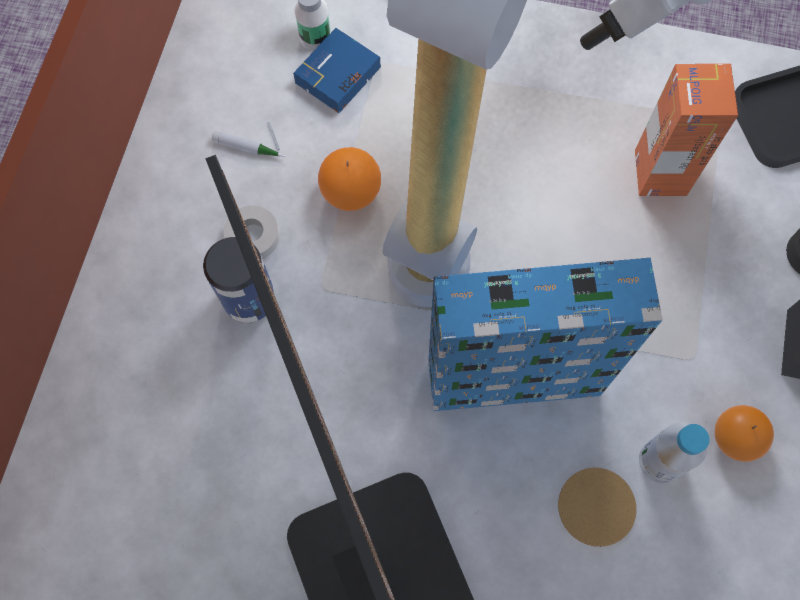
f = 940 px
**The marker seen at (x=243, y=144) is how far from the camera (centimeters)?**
122.2 cm

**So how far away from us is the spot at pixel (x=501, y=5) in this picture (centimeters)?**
66.9 cm

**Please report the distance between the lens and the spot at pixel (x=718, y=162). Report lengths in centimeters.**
122.2 cm

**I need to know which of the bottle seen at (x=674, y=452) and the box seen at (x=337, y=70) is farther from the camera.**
the box

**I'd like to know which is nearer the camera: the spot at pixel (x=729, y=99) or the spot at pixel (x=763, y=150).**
the spot at pixel (x=729, y=99)

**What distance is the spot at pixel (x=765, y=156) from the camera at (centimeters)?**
120.5 cm

